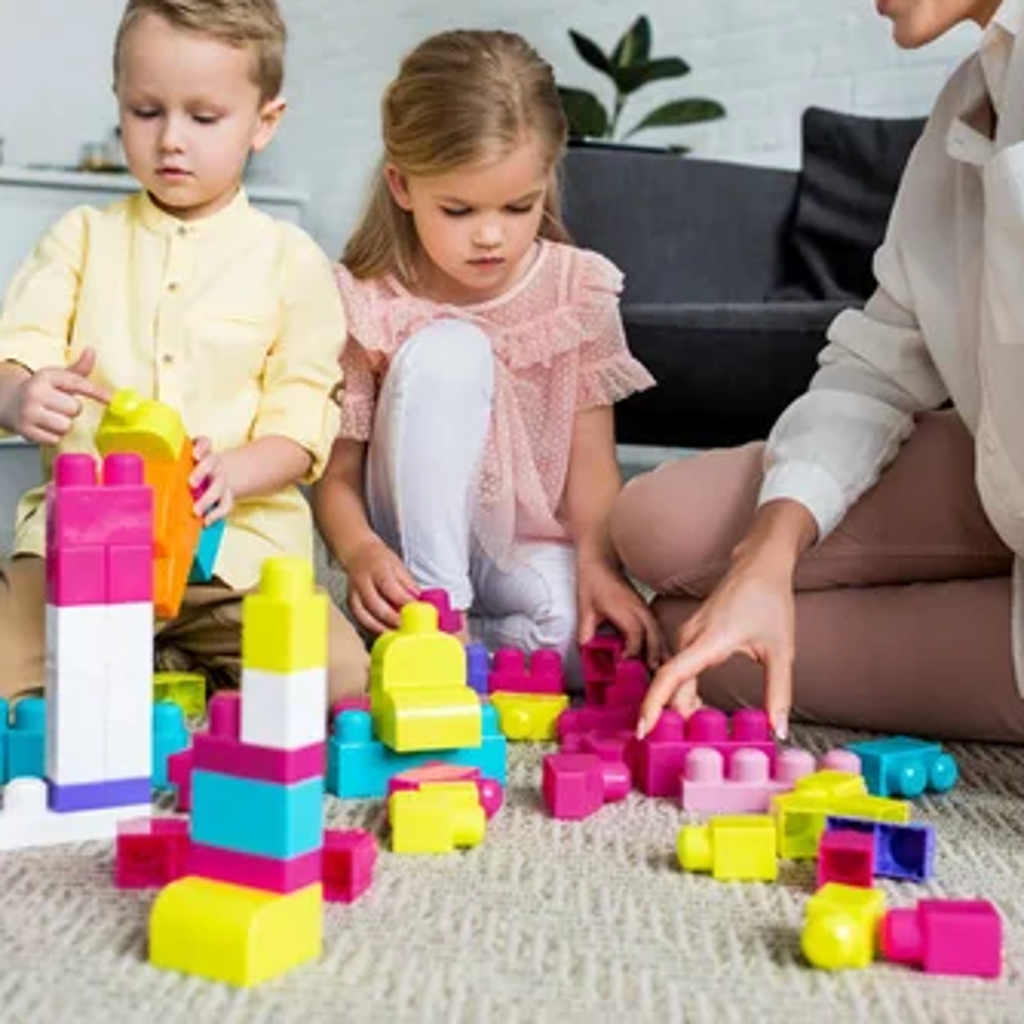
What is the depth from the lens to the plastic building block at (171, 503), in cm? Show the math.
Edges: (109, 397), (181, 604)
Physical size parallel to the image plane ≈ 15.1 cm
Apparent size = √((181 − 109)² + (604 − 397)²) = 219 px
Focal length ≈ 1650 px
Depth = focal length × physical size / apparent size = 1650 × 15.1 / 219 = 113.8 cm
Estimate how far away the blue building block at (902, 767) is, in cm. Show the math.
Edges: (860, 767), (958, 768)
Physical size parallel to the image plane ≈ 7.2 cm
Apparent size = √((958 − 860)² + (768 − 767)²) = 98 px
Depth = focal length × physical size / apparent size = 1650 × 7.2 / 98 = 121.2 cm
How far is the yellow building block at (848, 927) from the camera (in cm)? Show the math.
Edges: (803, 912), (886, 912)
Physical size parallel to the image plane ≈ 4.2 cm
Apparent size = 886 − 803 = 83 px
Depth = focal length × physical size / apparent size = 1650 × 4.2 / 83 = 83.5 cm
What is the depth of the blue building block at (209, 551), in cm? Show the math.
Edges: (214, 520), (200, 584)
Physical size parallel to the image plane ≈ 5.7 cm
Apparent size = √((214 − 200)² + (584 − 520)²) = 66 px
Depth = focal length × physical size / apparent size = 1650 × 5.7 / 66 = 142.5 cm
